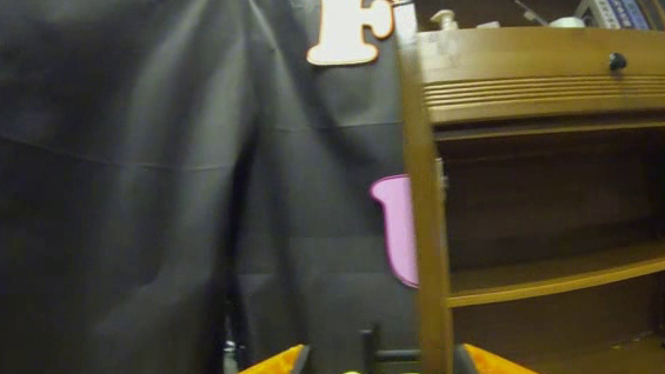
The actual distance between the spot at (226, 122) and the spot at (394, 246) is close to 37.8cm.
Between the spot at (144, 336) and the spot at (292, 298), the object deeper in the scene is the spot at (292, 298).
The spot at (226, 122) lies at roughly 62.5cm from the camera.
